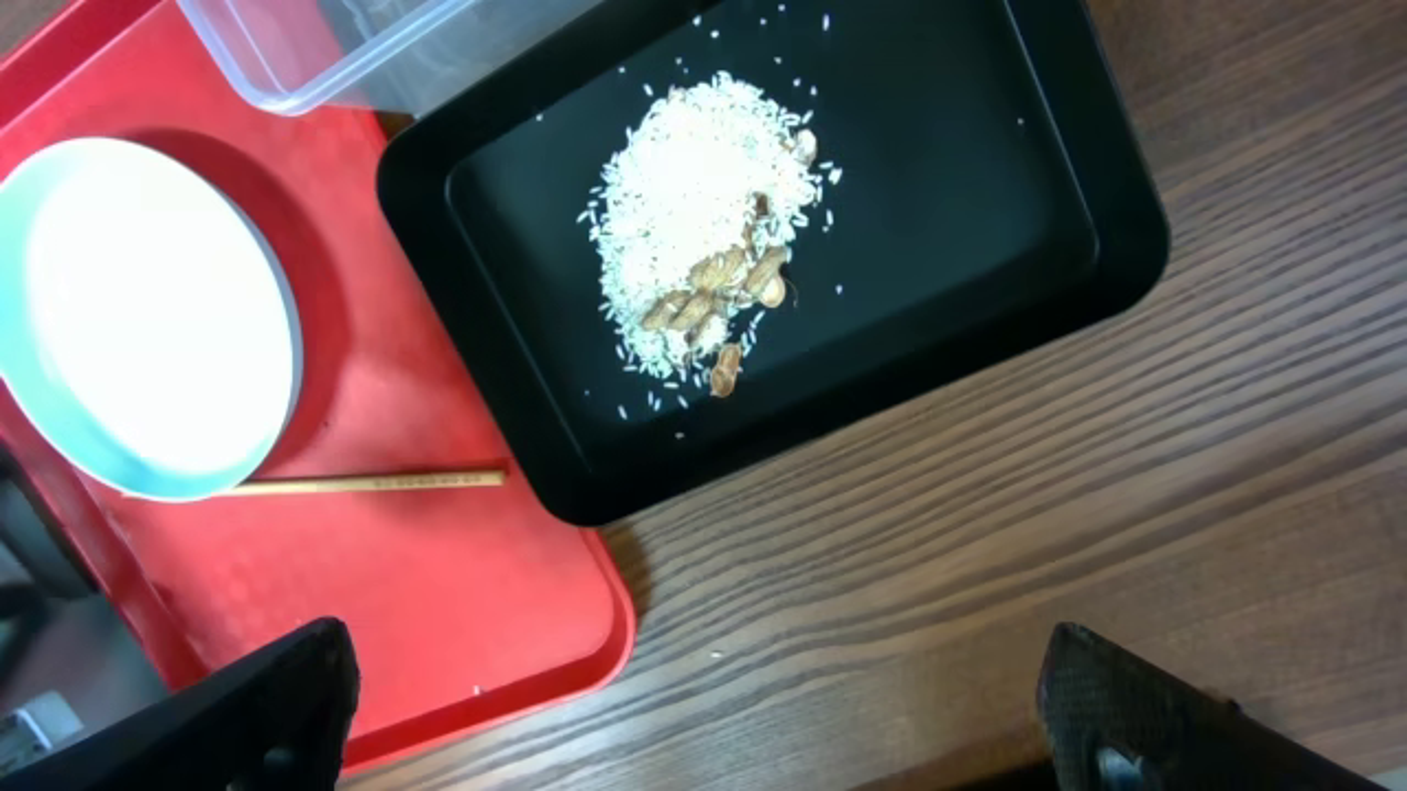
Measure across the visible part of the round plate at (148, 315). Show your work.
Real span ≈ 18.3 cm
Edges: (150, 150), (150, 497)
Span in pixels = 497 − 150 = 347 px
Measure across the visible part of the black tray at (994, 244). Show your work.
Real span ≈ 27.0 cm
Edges: (449, 327), (1102, 58)
Span in pixels = √((1102 − 449)² + (327 − 58)²) = 706 px
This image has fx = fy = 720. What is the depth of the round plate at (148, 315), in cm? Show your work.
Depth = focal length × real span ÷ span in pixels = 720 × 18.3 ÷ 347 = 38.0 cm
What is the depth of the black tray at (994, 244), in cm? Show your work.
Depth = focal length × real span ÷ span in pixels = 720 × 27.0 ÷ 706 = 27.5 cm
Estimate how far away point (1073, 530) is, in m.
0.317
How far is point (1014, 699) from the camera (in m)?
0.341
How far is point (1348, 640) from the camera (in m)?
0.308
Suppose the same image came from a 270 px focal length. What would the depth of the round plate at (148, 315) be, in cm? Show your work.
Depth = focal length × real span ÷ span in pixels = 270 × 18.3 ÷ 347 = 14.2 cm
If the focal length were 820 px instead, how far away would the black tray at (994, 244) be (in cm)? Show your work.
Depth = focal length × real span ÷ span in pixels = 820 × 27.0 ÷ 706 = 31.4 cm
